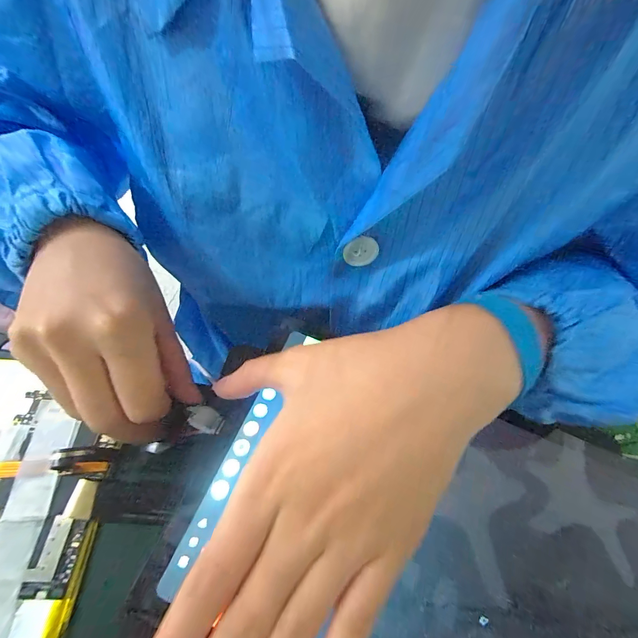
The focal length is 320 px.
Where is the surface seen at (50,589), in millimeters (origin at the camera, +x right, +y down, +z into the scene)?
(-121, 122, 143)

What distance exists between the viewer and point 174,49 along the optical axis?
14.2cm

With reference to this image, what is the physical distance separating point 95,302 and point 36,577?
13.0 centimetres

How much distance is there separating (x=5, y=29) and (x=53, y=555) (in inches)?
11.16

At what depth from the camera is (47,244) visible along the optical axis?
158 millimetres

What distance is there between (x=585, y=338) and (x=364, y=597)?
0.131 meters

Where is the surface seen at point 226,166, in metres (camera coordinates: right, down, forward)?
(-0.050, -0.083, 0.172)

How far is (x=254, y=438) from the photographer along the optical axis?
6.40 inches

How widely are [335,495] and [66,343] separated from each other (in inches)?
4.64

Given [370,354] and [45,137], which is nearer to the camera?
[370,354]

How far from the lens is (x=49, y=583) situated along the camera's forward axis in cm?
14.4

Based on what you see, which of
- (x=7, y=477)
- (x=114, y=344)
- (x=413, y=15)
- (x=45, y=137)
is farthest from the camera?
(x=45, y=137)

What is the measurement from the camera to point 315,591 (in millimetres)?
105

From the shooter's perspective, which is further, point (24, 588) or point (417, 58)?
point (24, 588)

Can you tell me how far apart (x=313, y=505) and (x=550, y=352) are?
0.119 metres

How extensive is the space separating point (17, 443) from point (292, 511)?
16.3 cm

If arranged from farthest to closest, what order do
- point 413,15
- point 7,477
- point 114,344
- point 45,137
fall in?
point 45,137 → point 7,477 → point 114,344 → point 413,15

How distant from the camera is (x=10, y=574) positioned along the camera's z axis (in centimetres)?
14.3

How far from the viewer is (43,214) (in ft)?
0.514

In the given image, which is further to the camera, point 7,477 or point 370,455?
point 7,477

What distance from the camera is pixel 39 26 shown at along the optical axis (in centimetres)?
18.1

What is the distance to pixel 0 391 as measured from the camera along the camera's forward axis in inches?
7.17

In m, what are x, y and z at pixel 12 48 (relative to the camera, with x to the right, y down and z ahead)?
(-0.183, -0.161, 0.189)
